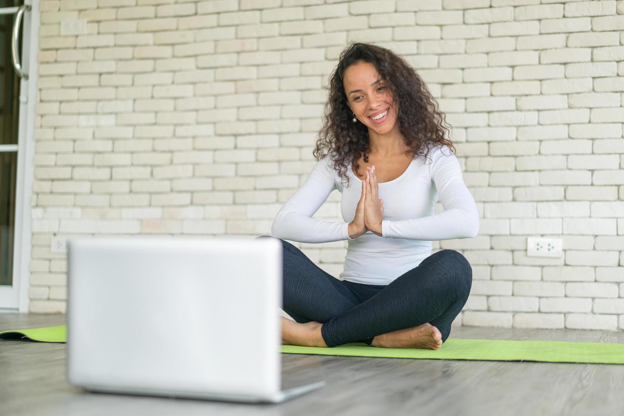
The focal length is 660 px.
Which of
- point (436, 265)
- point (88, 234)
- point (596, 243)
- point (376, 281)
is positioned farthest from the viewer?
point (88, 234)

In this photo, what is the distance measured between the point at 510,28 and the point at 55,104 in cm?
269

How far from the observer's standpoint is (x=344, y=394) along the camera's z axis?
1378 mm

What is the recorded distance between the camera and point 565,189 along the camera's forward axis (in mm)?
3320

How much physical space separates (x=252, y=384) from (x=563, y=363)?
45.7 inches

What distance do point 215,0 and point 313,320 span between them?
2348mm

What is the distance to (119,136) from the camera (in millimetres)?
3953

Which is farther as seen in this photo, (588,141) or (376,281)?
(588,141)

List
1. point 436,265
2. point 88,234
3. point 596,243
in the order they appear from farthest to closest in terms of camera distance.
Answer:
point 88,234 > point 596,243 > point 436,265

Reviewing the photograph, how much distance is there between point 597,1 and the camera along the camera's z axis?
333cm

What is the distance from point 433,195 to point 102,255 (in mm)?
1506

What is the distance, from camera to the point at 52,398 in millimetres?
1281

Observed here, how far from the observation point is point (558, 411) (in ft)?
4.14

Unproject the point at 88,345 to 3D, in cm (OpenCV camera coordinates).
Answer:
(-41, 25, 121)

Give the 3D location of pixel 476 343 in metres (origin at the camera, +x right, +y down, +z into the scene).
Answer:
(0.59, 0.49, 2.40)

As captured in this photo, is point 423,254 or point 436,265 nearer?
point 436,265

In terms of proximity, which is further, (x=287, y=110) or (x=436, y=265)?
(x=287, y=110)

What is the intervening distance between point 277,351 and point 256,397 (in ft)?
0.31

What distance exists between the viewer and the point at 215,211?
3770 mm

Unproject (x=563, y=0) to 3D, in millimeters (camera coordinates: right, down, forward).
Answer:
(1280, -1056, 3377)

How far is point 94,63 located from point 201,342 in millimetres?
3309

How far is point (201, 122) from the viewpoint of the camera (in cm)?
384

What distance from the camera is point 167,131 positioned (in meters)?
3.88
